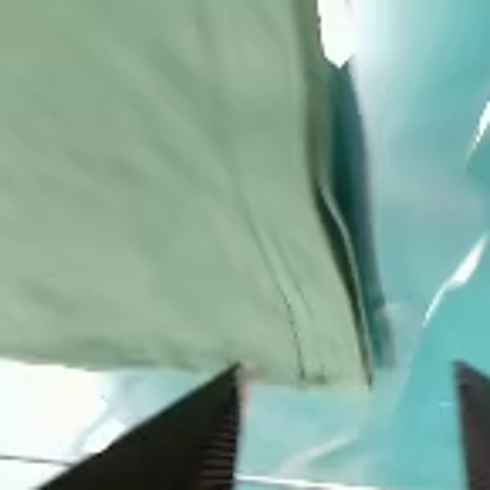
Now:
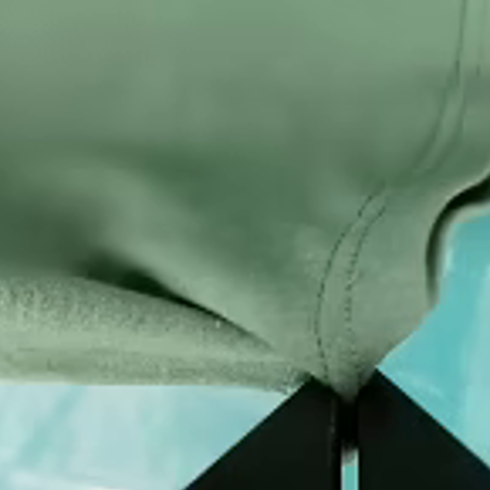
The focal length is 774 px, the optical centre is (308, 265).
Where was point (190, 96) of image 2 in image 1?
out of view
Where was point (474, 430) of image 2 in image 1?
[486, 354]
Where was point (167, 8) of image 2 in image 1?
out of view
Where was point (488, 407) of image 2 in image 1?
out of view
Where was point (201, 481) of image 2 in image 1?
on the gripper
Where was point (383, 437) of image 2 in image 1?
on the gripper
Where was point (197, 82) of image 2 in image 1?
out of view
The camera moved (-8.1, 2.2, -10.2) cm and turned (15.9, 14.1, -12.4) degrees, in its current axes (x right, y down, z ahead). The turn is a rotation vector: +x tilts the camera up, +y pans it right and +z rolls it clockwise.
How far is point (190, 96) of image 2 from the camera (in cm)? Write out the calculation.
Match in image 1: out of view, so can't triangulate
Estimated depth ≈ 25.1 cm
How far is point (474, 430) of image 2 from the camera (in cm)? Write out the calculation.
Match in image 1: (486, 354)
Lens distortion: small
With the camera's turn undone = (486, 354) rotated by (-15.9, -14.1, 12.4) degrees = (250, 598)
Disparity in x = 250 - 474 = -224 px
Pixels from centre = 250 - 308 = -58 px
Depth = (focal length × move right - pixels from centre × move ahead) / disparity = (774 × (-8.1) - (-58) × (-10.2)) / (-224) = (-6269.4 - 591.6) / (-224) = -6861 / (-224) = 30.6 cm
